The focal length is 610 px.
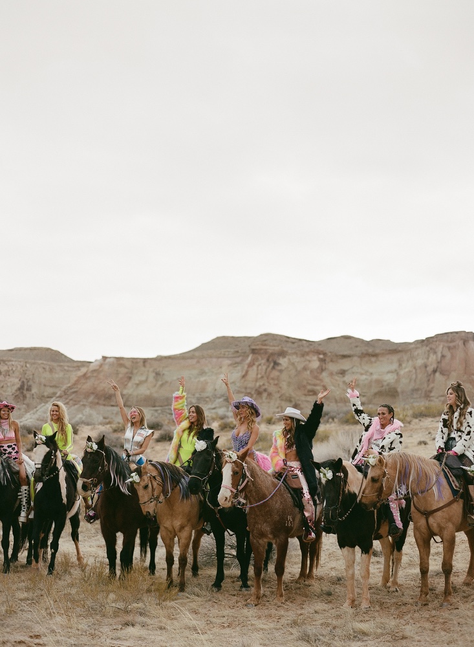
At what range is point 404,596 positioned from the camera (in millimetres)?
8125

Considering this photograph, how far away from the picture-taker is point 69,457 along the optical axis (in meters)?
10.1

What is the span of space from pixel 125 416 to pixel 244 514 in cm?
282

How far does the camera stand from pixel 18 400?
195 feet

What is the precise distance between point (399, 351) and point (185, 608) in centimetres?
4844

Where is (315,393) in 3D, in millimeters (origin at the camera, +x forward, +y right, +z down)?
(51781, 6694, 6002)

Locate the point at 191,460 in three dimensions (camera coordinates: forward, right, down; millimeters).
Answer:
(9266, -703, 2094)

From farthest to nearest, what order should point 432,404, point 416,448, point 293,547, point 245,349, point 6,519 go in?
point 245,349, point 432,404, point 416,448, point 293,547, point 6,519

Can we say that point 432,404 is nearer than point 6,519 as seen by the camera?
No

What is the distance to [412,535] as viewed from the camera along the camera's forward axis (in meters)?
13.0

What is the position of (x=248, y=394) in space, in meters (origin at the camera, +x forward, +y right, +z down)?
(52.59, 1.01, 6.15)

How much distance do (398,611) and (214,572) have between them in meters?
3.61

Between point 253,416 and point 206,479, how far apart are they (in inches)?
45.9

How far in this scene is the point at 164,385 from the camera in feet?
187

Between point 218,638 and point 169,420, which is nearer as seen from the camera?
point 218,638

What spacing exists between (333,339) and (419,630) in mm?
64919

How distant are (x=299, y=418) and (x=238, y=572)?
3443mm

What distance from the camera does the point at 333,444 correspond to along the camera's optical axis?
63.0 ft

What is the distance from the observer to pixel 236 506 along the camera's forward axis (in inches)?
325

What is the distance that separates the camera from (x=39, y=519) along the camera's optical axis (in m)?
9.20

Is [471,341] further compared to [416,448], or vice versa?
[471,341]

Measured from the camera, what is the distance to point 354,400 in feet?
31.9

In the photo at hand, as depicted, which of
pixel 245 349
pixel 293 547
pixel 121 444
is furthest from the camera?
pixel 245 349
